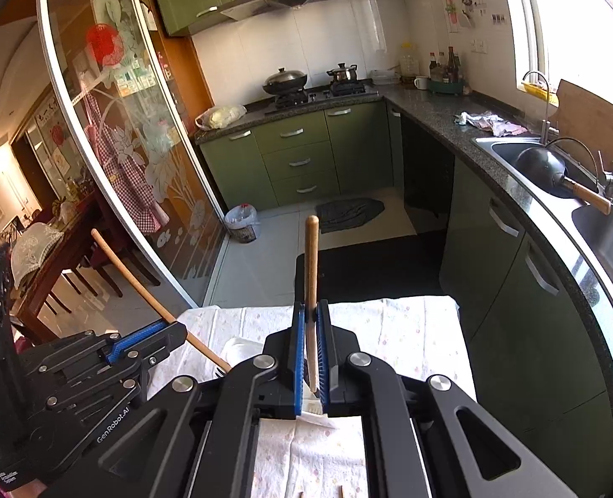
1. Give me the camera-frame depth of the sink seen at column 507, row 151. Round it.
0.6 m
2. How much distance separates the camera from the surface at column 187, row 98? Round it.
1.5 m
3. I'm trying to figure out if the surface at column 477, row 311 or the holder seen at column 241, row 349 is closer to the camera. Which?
the holder seen at column 241, row 349
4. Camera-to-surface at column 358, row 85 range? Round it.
1.5 m
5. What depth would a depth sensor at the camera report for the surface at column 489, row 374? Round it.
0.6 m
